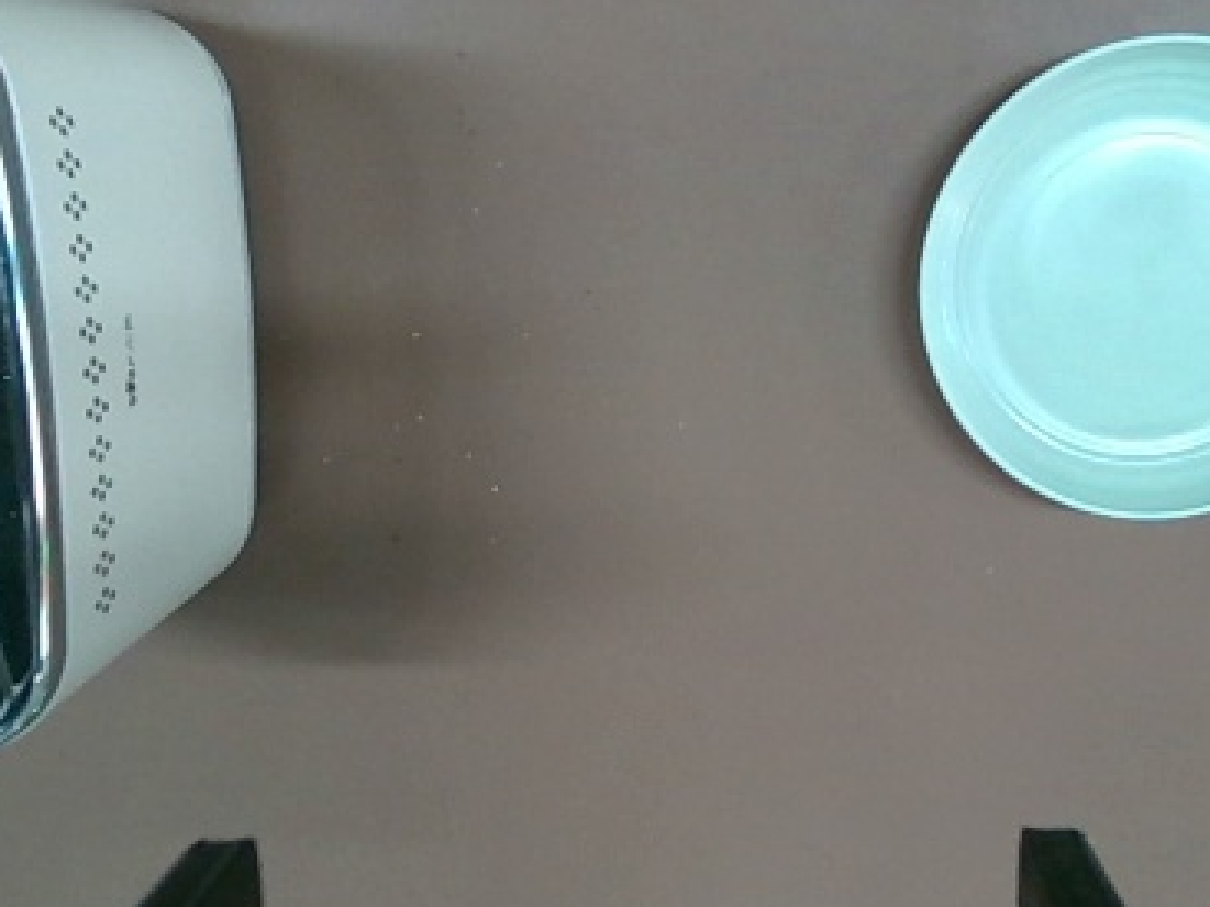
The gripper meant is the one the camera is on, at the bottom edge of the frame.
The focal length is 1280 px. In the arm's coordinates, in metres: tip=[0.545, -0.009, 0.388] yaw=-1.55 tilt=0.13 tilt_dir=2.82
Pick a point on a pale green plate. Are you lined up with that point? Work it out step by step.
Pale green plate: pixel (1165, 278)
Going straight down, the gripper lands at: (744, 335)
Gap right in the image ≈ 0.178 m
Gap up in the image ≈ 0.023 m
Image right, in the arm's axes = (cos(yaw), sin(yaw)) = (cos(-1.55), sin(-1.55)) = (0.021, -1.000)
Image up, in the arm's axes = (-sin(yaw), cos(yaw)) = (1.000, 0.021)
Move = gap right * image right + gap up * image up = 0.178 * (0.021, -1.000) + 0.023 * (1.000, 0.021) = (0.027, -0.178) m
Target = tip + move = (0.545, -0.009) + (0.027, -0.178) = (0.572, -0.187) m
Distance to move = sqrt(0.027^2 + (-0.178)^2) = 0.180 m
Lined up (within 0.02 m)? 0.180 >= 0.02, so no
